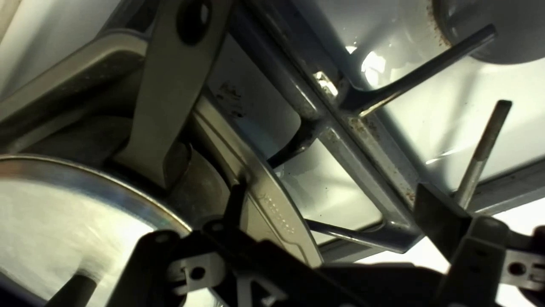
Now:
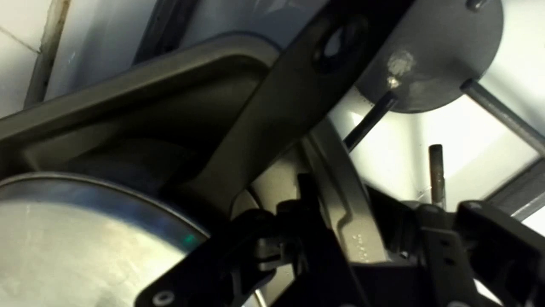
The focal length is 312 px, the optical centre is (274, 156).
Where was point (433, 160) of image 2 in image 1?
[496, 116]
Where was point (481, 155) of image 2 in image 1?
[522, 129]
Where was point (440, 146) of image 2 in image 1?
[509, 101]
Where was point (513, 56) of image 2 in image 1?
out of view
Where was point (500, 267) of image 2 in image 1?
on the gripper
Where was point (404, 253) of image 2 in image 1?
on the gripper
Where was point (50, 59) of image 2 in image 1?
out of view
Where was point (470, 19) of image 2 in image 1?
out of view
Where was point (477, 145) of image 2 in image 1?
[523, 117]
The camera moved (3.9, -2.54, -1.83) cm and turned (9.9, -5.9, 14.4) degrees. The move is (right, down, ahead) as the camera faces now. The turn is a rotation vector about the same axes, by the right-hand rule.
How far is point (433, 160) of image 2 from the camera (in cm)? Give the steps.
Match in image 1: (496, 116)
Lens distortion: small
With the camera's turn undone = (496, 116) rotated by (-9.9, 5.9, -14.4) degrees = (530, 107)
Parallax in x = 530 - 433 = 97 px
Pixels from centre = 530 - 274 = 256 px
Depth = (focal length * move right - pixels from centre * move ahead) / parallax = (312 * 3.9 - 256 * (-1.83)) / 97 = (1216.8 - (-468.48)) / 97 = 1685.28 / 97 = 17.4 cm
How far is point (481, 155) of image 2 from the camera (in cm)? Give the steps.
Match in image 1: (522, 129)
Lens distortion: small
With the camera's turn undone = (522, 129) rotated by (-9.9, 5.9, -14.4) degrees = (564, 113)
Parallax in x = 564 - 481 = 83 px
Pixels from centre = 564 - 274 = 290 px
Depth = (focal length * move right - pixels from centre * move ahead) / parallax = (312 * 3.9 - 290 * (-1.83)) / 83 = (1216.8 - (-530.7)) / 83 = 1747.5 / 83 = 21.1 cm
